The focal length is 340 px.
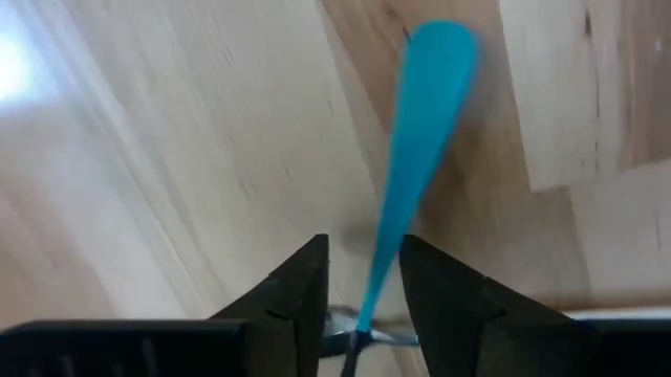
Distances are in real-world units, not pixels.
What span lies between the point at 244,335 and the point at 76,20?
0.119m

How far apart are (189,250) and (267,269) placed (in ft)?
0.099

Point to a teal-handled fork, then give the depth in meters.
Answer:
(414, 157), 0.098 meters

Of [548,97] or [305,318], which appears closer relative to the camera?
[305,318]

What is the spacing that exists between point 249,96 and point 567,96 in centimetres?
8.9

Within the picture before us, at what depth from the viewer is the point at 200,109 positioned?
106 mm

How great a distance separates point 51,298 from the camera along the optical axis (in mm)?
144

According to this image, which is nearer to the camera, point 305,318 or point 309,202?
point 305,318

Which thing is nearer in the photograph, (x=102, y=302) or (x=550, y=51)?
(x=550, y=51)

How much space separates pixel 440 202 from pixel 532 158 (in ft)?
0.093

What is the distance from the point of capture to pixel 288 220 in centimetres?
11.5

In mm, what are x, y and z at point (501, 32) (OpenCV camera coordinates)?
(43, -41, 87)

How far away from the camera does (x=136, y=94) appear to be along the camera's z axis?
10.8cm

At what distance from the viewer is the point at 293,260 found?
3.27 inches

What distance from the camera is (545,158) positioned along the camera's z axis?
0.315 feet

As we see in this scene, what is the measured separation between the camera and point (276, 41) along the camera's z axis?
0.096 metres

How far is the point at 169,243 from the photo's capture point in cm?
12.5

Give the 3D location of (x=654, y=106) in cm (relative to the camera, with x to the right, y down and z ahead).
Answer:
(8.3, -2.2, 8.8)
